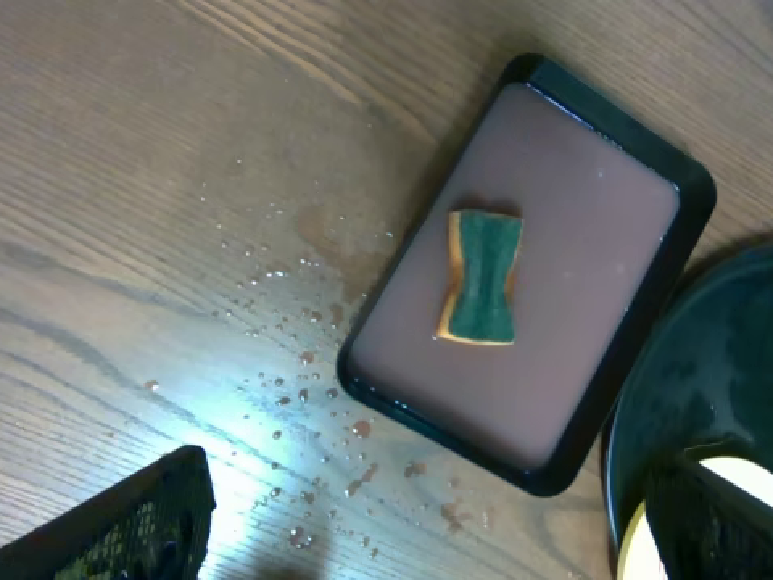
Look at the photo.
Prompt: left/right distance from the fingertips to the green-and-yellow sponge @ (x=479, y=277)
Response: 34 mm to the right.

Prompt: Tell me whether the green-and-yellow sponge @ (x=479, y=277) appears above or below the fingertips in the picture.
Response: The green-and-yellow sponge @ (x=479, y=277) appears above the fingertips in the picture.

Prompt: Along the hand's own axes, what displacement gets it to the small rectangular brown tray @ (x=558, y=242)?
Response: The gripper should go 98 mm to the right, 72 mm down and 308 mm forward.

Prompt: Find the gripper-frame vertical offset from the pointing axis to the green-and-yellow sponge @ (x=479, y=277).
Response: The TCP, moving up or down in the gripper's frame to center on the green-and-yellow sponge @ (x=479, y=277), needs to go 82 mm down.

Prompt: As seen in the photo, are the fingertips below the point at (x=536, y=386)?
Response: Yes.

